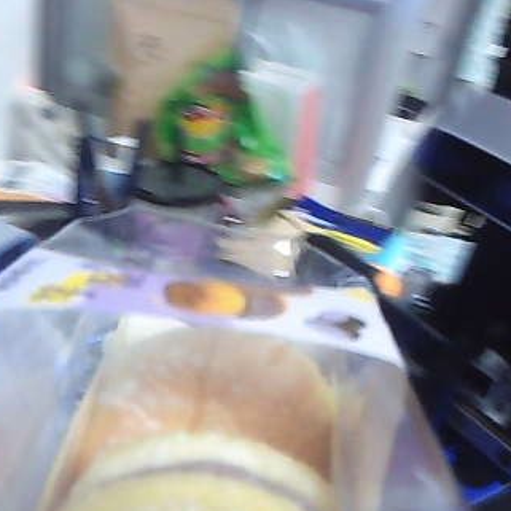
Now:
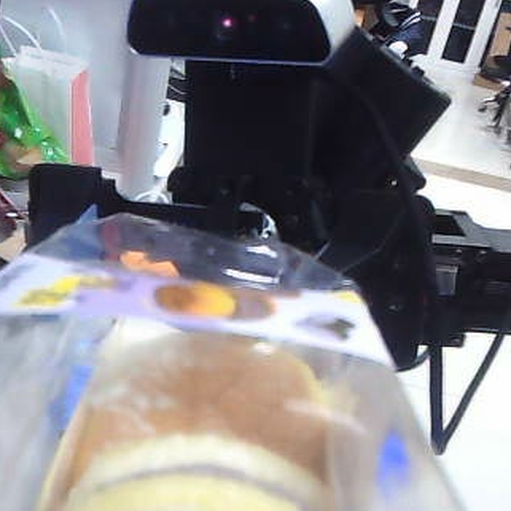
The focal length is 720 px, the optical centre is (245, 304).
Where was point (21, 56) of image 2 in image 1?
[257, 69]
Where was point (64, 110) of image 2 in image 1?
[290, 122]
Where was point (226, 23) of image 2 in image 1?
moved
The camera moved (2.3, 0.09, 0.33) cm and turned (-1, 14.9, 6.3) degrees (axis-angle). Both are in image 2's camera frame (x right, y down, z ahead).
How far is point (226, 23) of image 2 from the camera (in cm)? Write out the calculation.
In image 1: it moved, so can't triangulate
Depth by eye ≈ 22.9 cm
